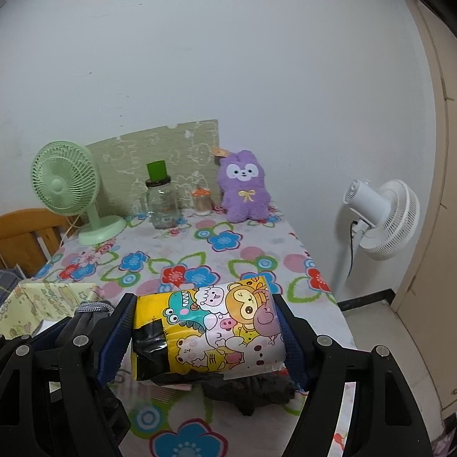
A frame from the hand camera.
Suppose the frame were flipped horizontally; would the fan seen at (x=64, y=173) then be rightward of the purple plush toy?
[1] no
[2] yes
2
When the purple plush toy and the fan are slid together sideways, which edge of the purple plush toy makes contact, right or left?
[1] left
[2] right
1
